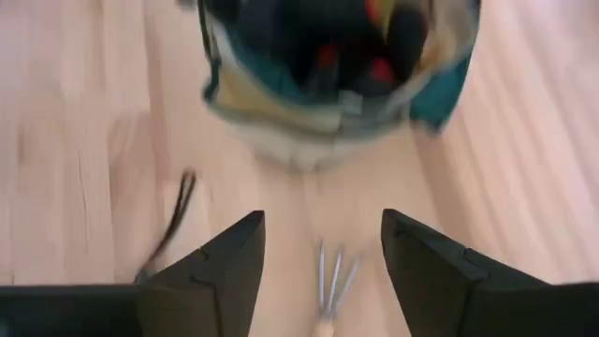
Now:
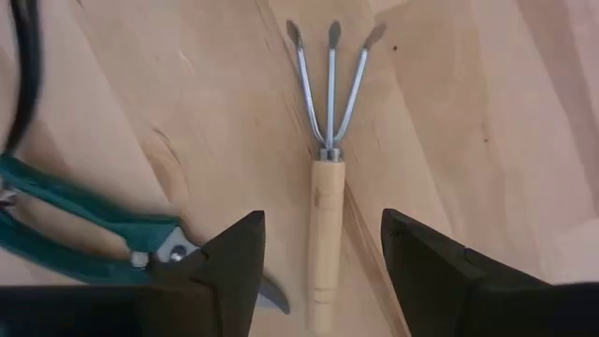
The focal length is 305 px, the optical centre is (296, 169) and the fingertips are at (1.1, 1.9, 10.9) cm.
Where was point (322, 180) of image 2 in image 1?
[319, 334]
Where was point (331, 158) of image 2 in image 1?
[328, 317]
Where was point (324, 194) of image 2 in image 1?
out of view
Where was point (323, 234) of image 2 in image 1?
out of view
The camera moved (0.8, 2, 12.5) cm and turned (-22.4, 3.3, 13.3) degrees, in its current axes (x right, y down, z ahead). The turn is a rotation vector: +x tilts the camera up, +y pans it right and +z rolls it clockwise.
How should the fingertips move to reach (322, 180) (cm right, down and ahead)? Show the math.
In image 1: (319, 334)
Lens distortion: small, but the shift is too small to rely on once the turn is undone
Depth by eye ≈ 15.7 cm
Right of the camera = (x - centre x) · depth / focal length = (322 - 296) · 15.7 / 305 = 1.3 cm
Down from the camera = (y - centre y) · depth / focal length = (180 - 169) · 15.7 / 305 = 0.6 cm
Offset = (right, down, depth) - fingertips = (1.3, 0.6, 15.7) - (1.1, 1.9, 10.9) = (0.2, -1.3, 4.8) cm
Between the fingers? no
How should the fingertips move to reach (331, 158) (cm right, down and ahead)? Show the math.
In image 1: (328, 317)
Lens distortion: small, but the shift is too small to rely on once the turn is undone
Depth by eye ≈ 15.8 cm
Right of the camera = (x - centre x) · depth / focal length = (331 - 296) · 15.8 / 305 = 1.8 cm
Down from the camera = (y - centre y) · depth / focal length = (158 - 169) · 15.8 / 305 = -0.6 cm
Offset = (right, down, depth) - fingertips = (1.8, -0.6, 15.8) - (1.1, 1.9, 10.9) = (0.7, -2.5, 4.9) cm
Between the fingers? no
